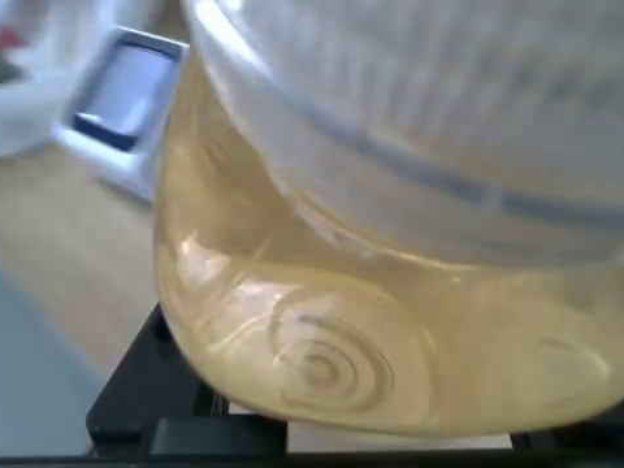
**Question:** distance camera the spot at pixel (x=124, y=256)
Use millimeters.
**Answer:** Looks like 343 mm.

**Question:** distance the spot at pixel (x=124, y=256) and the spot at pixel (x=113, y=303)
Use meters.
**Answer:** About 0.038 m.

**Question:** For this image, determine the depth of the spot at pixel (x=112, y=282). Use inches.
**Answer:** Looks like 13.2 in.

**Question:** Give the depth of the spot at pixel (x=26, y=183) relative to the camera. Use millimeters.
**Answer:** I'd estimate 406 mm.

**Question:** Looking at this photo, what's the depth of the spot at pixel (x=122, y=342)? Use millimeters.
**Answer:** 312 mm from the camera.

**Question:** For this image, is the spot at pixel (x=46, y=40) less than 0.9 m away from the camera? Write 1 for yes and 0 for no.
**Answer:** 1

